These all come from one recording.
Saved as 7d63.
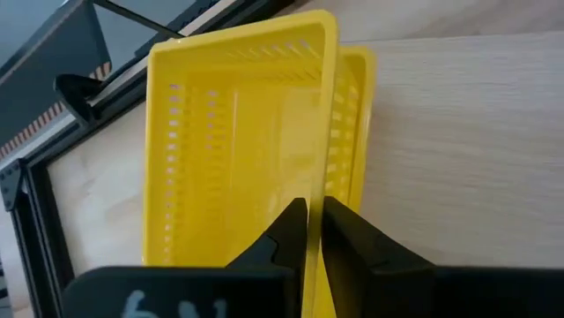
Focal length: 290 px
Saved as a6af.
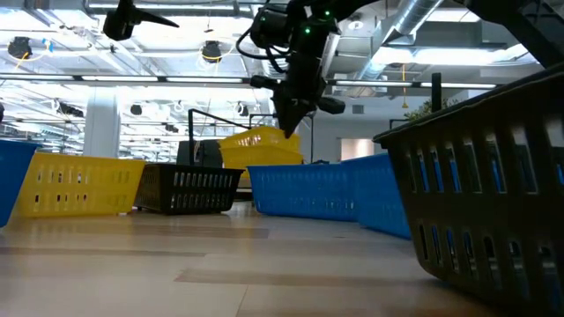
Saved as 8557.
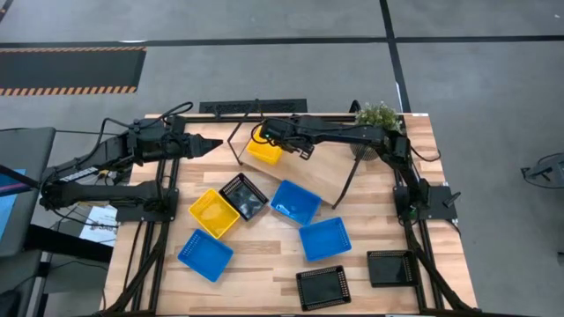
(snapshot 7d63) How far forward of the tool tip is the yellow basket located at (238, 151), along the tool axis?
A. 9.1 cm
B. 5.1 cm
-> A. 9.1 cm
